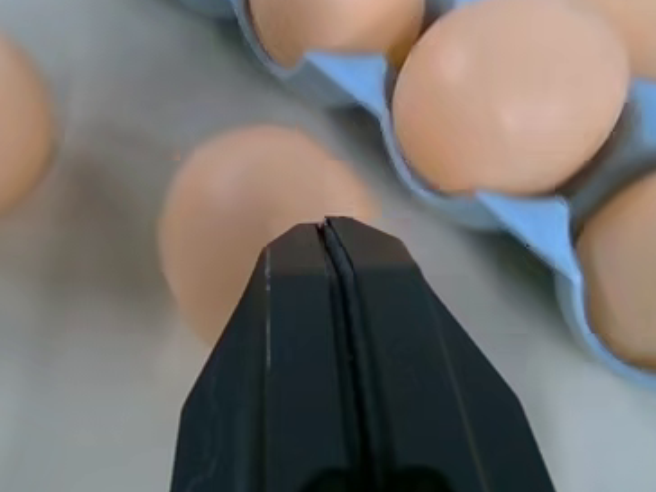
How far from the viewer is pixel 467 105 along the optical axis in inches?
5.13

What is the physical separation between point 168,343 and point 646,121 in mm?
107

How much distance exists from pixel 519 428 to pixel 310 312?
2.2cm

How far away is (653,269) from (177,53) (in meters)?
0.139

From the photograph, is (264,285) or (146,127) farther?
(146,127)

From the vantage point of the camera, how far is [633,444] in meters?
0.149

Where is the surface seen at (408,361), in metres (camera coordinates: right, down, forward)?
(0.007, 0.010, 0.067)

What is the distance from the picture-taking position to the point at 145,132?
180 mm

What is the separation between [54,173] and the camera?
6.71 inches

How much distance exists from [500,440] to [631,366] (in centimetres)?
8.0

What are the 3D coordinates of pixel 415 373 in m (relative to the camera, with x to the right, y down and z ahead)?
(0.008, 0.011, 0.066)

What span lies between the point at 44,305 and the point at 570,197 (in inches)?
4.42

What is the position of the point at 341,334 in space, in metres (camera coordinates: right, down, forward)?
(0.001, 0.009, 0.072)

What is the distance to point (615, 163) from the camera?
0.477 ft

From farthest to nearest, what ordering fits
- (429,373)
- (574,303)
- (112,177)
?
(112,177), (574,303), (429,373)

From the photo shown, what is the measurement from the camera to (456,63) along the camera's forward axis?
0.132 metres

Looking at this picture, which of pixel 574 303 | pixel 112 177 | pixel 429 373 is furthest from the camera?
pixel 112 177

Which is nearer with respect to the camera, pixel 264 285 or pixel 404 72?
pixel 264 285

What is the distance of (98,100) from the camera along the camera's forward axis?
0.609 feet

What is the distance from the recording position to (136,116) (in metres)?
0.184

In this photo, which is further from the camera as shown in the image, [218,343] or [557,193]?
[557,193]

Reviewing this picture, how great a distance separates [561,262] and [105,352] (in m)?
0.090

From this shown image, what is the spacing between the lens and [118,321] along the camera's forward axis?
0.494ft
